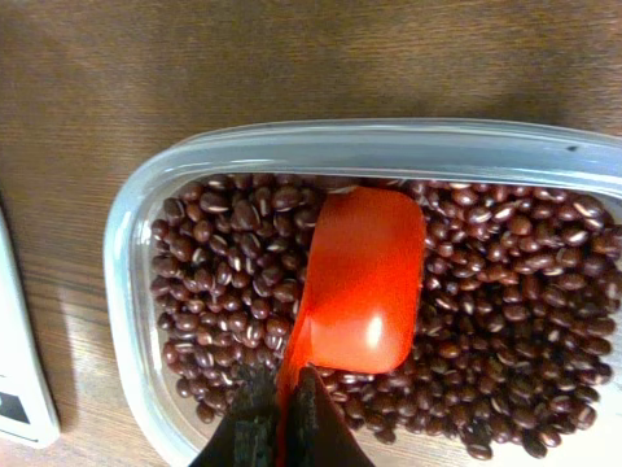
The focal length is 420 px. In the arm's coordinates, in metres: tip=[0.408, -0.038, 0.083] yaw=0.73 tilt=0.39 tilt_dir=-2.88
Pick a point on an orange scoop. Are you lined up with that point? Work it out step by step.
Orange scoop: at (359, 306)
Going straight down, the gripper lands at: (365, 264)
Offset right in the image ≈ 0.011 m
Offset up in the image ≈ 0.012 m, ignoring height (the point only appears below the landing spot because of the viewpoint)
Image right, in the arm's axes = (cos(yaw), sin(yaw)) = (cos(0.73), sin(0.73)) = (0.745, 0.667)
Image up, in the arm's axes = (-sin(yaw), cos(yaw)) = (-0.667, 0.745)
Move = offset right × image right + offset up × image up = 0.011 × (0.745, 0.667) + 0.012 × (-0.667, 0.745) = (0.000, 0.016) m
Goal = tip + move = (0.408, -0.038) + (0.000, 0.016) = (0.408, -0.022) m
Distance to move = √(0.000² + 0.016²) = 0.016 m
Lined up (within 0.02 m)? 0.016 < 0.02, so yes
